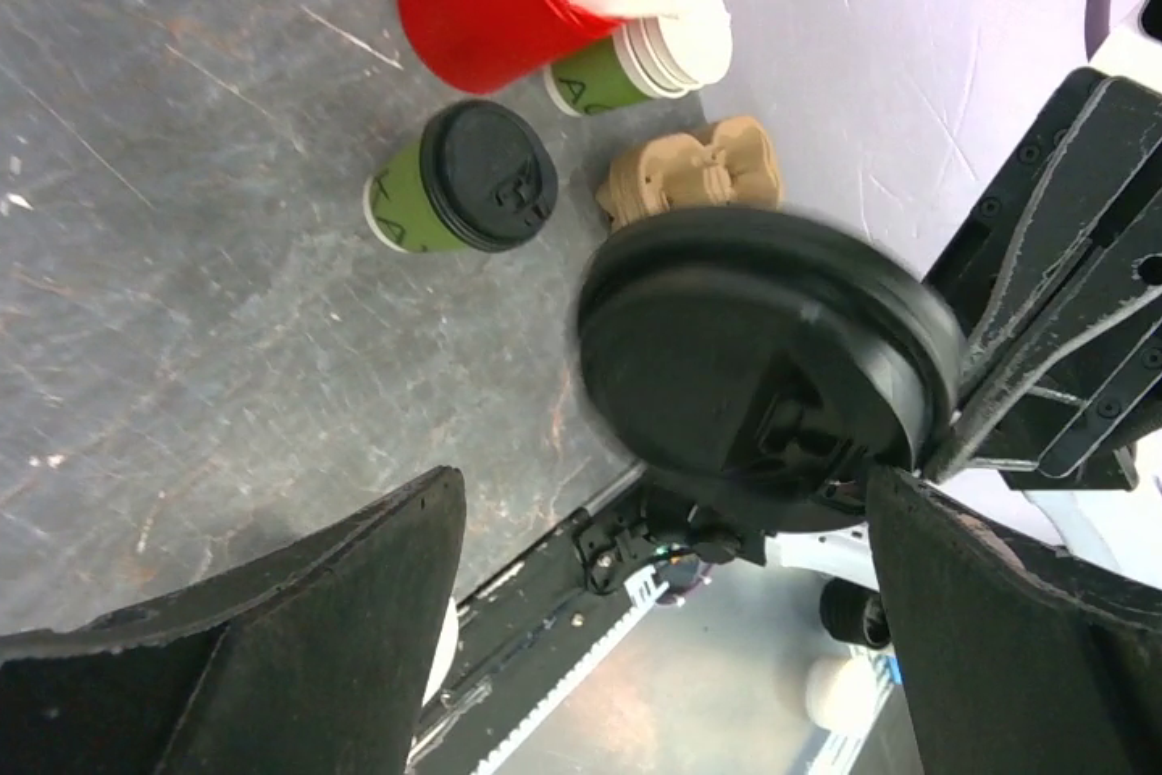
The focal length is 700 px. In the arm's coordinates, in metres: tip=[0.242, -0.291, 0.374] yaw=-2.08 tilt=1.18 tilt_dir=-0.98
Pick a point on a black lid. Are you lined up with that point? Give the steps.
Black lid: at (491, 181)
Spot straight below the gripper: (185, 462)
Offset right in the image ≈ 0.118 m
Offset up in the image ≈ 0.164 m
Image right, in the arm's axes = (cos(yaw), sin(yaw)) = (cos(-2.08), sin(-2.08)) = (-0.487, -0.873)
Image up, in the arm's axes = (-sin(yaw), cos(yaw)) = (0.873, -0.487)
Move = offset right × image right + offset up × image up = 0.118 × (-0.487, -0.873) + 0.164 × (0.873, -0.487) = (0.086, -0.183) m
Goal = tip + move = (0.242, -0.291) + (0.086, -0.183) = (0.328, -0.474) m
Length of the move = √(0.086² + (-0.183)²) = 0.202 m
Lined up (within 0.02 m)? 0.202 ≥ 0.02, so no
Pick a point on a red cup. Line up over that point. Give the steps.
Red cup: at (486, 41)
Spot straight below the gripper: (185, 462)
Offset right in the image ≈ 0.142 m
Offset up in the image ≈ 0.282 m
Image right, in the arm's axes = (cos(yaw), sin(yaw)) = (cos(-2.08), sin(-2.08)) = (-0.487, -0.873)
Image up, in the arm's axes = (-sin(yaw), cos(yaw)) = (0.873, -0.487)
Move = offset right × image right + offset up × image up = 0.142 × (-0.487, -0.873) + 0.282 × (0.873, -0.487) = (0.177, -0.261) m
Goal = tip + move = (0.242, -0.291) + (0.177, -0.261) = (0.419, -0.552) m
Length of the move = √(0.177² + (-0.261)²) = 0.315 m
Lined up before moving (within 0.02 m)? 0.315 ≥ 0.02, so no
